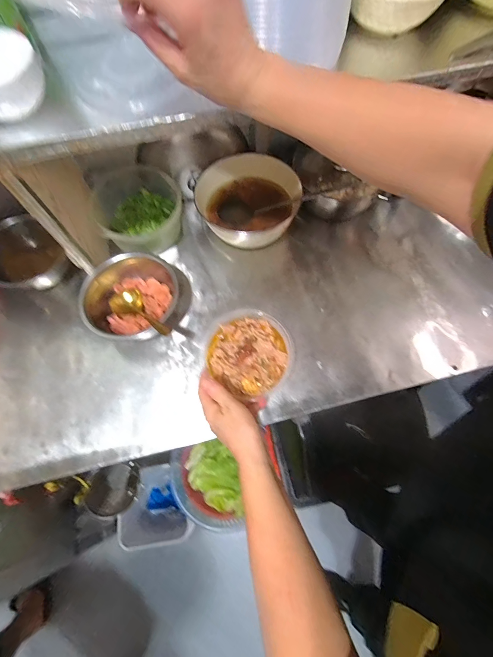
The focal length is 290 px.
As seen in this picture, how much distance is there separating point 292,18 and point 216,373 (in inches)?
17.51

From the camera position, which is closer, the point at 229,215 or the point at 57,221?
the point at 57,221

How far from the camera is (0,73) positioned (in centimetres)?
30.0

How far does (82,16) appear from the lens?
1.155ft

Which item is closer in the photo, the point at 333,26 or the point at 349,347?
the point at 333,26

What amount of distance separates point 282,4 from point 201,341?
0.448m

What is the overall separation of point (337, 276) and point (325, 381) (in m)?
0.208

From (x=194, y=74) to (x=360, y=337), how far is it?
443 millimetres

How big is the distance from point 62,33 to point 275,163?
1.254 ft

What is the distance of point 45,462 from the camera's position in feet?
1.515

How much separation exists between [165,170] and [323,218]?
0.336m

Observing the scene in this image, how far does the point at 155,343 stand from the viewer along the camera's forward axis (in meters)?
0.527

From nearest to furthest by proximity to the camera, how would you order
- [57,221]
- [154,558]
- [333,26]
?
[333,26] → [57,221] → [154,558]

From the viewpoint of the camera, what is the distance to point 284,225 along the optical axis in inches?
21.23

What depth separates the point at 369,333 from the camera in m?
0.532

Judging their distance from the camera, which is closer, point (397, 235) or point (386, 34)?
point (386, 34)

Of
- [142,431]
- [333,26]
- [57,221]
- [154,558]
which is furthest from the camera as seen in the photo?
[154,558]

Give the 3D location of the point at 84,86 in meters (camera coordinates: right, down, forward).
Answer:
(-0.213, -0.319, 0.383)

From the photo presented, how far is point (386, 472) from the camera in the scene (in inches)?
24.44

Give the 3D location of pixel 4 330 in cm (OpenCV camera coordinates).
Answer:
(-47.5, 0.5, 57.1)

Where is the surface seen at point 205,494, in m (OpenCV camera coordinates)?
(-0.127, 0.513, 0.900)

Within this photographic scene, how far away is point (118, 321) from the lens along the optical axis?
53.0cm

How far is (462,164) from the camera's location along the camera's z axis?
0.238 meters
